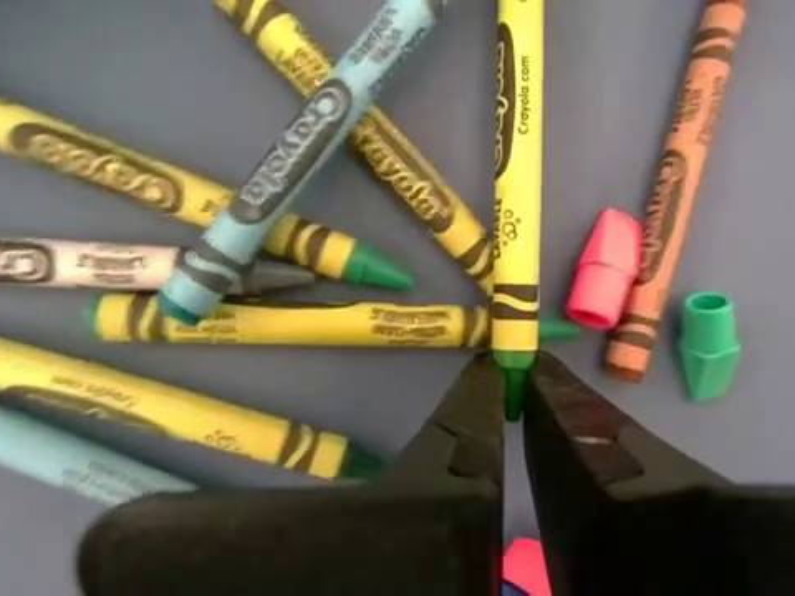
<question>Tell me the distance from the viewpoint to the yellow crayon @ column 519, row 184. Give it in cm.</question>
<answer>I'd say 9.6 centimetres.</answer>
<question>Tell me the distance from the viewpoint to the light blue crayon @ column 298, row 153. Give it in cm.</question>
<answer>I'd say 9.3 centimetres.</answer>
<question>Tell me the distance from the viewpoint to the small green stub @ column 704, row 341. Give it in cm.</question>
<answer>I'd say 11.3 centimetres.</answer>
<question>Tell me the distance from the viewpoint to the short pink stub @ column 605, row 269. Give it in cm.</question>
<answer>I'd say 10.7 centimetres.</answer>
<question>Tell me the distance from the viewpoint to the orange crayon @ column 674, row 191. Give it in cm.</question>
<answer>I'd say 11.0 centimetres.</answer>
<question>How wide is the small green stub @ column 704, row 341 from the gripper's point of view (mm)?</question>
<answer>About 12 millimetres, judging by the image.</answer>
